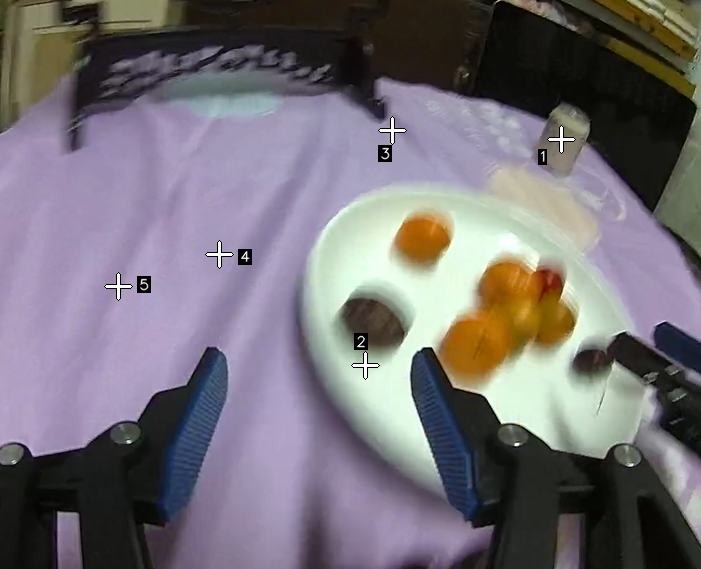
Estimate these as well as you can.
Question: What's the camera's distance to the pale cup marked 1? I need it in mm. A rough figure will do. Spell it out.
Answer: Four hundred ninety-three millimetres.

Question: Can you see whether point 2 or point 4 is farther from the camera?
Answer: Point 4.

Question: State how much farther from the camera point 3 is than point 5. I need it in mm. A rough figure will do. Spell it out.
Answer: Two hundred fifty-seven millimetres.

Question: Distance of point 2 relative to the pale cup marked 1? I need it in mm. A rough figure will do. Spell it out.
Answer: Four hundred sixty millimetres.

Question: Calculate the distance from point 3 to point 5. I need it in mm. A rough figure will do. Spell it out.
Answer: Three hundred eighty millimetres.

